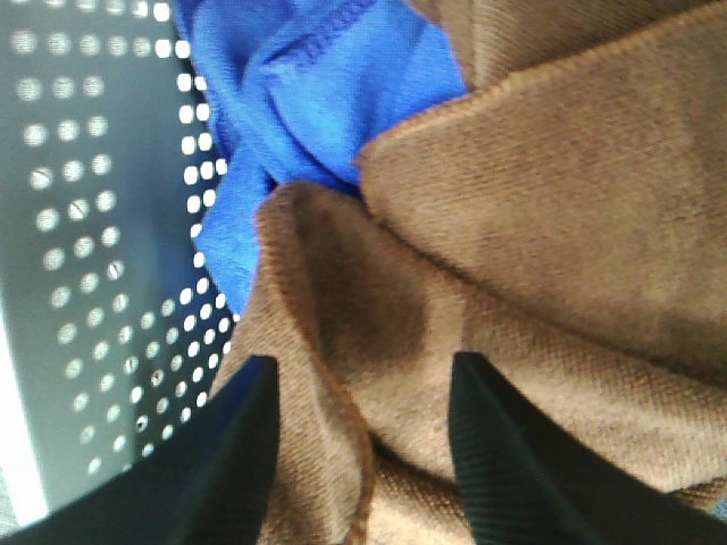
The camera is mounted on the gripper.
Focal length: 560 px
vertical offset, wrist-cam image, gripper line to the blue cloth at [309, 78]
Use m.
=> 0.062 meters up
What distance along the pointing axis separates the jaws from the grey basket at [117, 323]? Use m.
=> 0.045 meters
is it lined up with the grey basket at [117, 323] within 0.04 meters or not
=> No
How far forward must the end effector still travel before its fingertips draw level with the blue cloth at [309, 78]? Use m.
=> 0.050 meters
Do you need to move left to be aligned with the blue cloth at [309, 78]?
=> Yes
